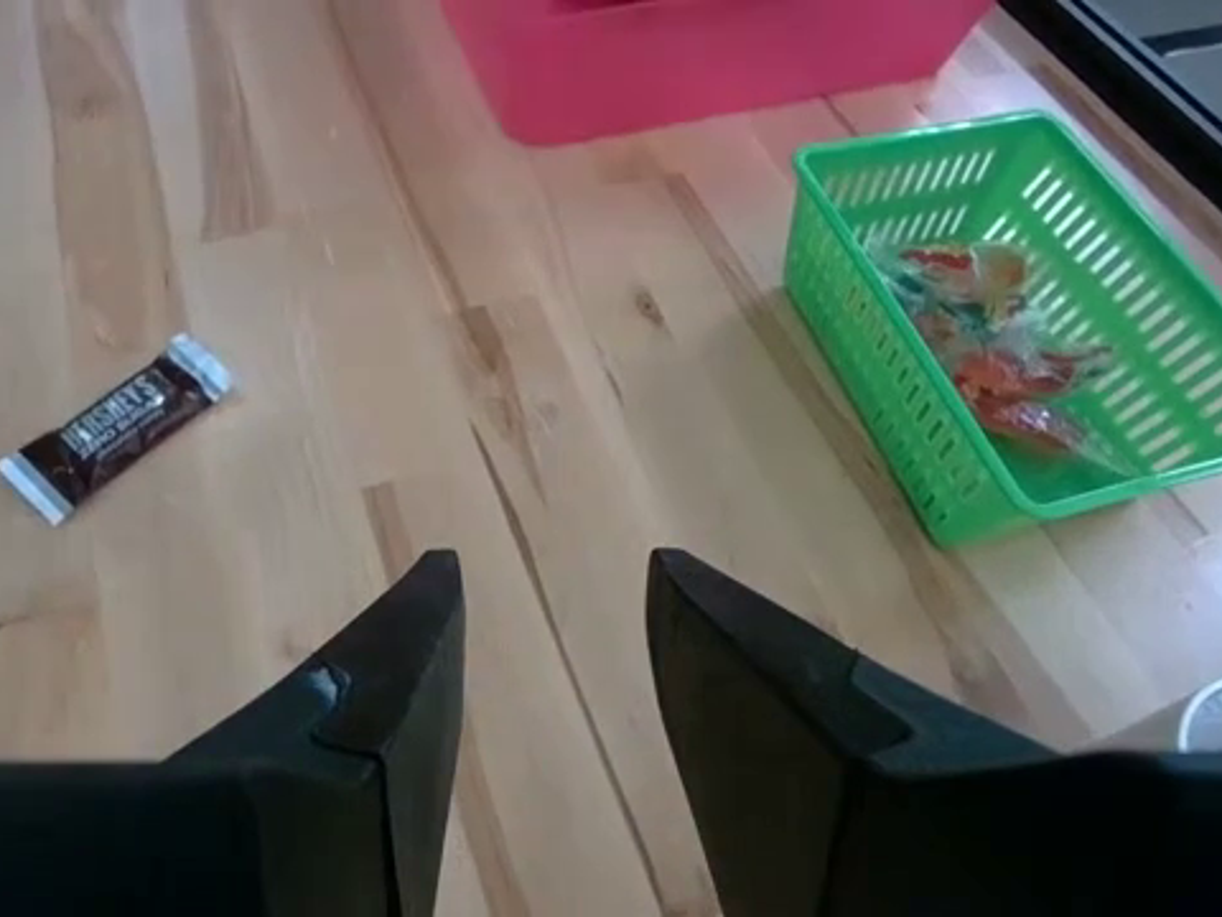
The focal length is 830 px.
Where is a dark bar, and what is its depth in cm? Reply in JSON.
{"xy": [115, 426], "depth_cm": 28.1}
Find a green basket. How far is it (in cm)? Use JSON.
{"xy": [1034, 332], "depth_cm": 31.0}
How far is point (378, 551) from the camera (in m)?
0.27
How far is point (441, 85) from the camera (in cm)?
39.2
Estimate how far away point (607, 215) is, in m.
0.35
